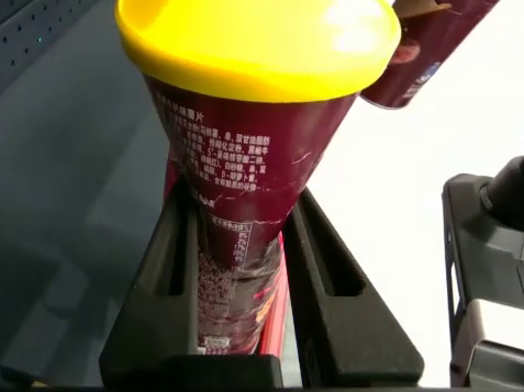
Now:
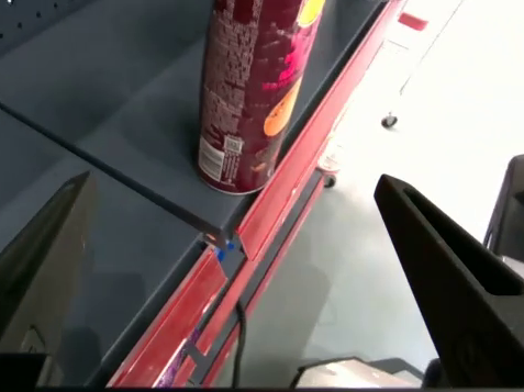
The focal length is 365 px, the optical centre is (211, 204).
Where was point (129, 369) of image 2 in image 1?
out of view
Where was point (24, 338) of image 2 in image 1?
on the gripper
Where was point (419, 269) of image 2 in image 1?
on the gripper
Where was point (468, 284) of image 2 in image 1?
on the gripper
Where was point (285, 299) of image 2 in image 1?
hidden
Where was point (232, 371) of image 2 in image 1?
out of view
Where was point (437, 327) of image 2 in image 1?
on the gripper
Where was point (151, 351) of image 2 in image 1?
out of view
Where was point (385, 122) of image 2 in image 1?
hidden
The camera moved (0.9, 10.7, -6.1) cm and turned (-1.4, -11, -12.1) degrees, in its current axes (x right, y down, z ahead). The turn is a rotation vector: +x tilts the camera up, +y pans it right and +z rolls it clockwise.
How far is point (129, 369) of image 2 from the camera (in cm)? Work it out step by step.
Match in image 1: out of view, so can't triangulate
Depth by eye ≈ 21.6 cm
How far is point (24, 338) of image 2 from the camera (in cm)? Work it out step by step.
Match in image 1: it moves with the camera, so can't triangulate
Depth by eye ≈ 7.7 cm
